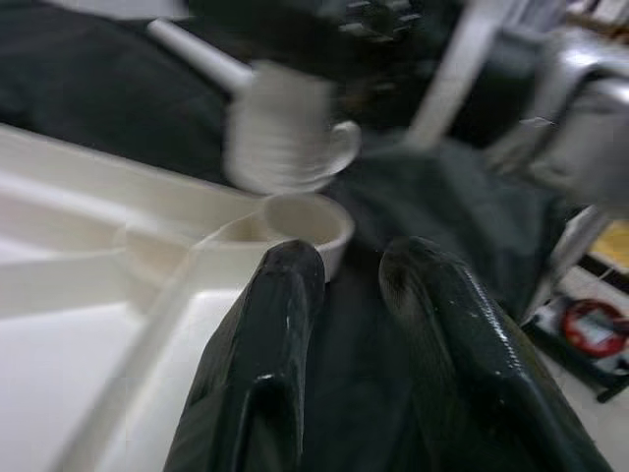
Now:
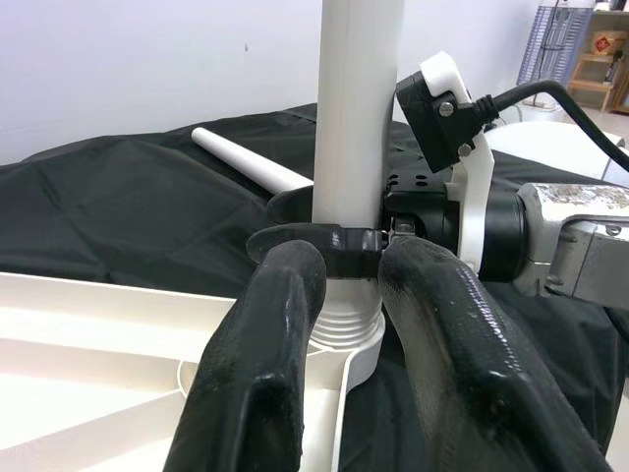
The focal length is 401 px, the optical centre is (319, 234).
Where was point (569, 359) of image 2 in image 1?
[490, 274]
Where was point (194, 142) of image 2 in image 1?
[149, 32]
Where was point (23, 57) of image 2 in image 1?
out of view
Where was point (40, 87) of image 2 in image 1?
out of view
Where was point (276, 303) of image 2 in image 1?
on the gripper
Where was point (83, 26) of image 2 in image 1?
out of view
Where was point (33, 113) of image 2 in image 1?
out of view
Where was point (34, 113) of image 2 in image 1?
out of view
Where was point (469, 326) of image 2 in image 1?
on the gripper
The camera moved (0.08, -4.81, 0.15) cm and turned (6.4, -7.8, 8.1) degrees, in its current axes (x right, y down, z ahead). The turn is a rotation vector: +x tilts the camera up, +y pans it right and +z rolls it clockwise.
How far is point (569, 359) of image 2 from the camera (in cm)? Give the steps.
Match in image 1: (490, 274)
Lens distortion: small
Without the rotation = (490, 274) rotated by (-6.4, 7.8, -8.1) degrees = (570, 294)
Shift in y = 294 − 359 = -65 px
Pixels from centre = 294 − 234 = 60 px
Depth = (focal length × move down − pixels from centre × move ahead) ÷ shift = (401 × (-4.81) − 60 × 0.15) ÷ (-65) = (-1928.81 − 9) ÷ (-65) = -1937.81 ÷ (-65) = 29.8 cm
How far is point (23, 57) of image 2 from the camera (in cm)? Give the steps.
Match in image 1: out of view, so can't triangulate
Estimated depth ≈ 46.5 cm
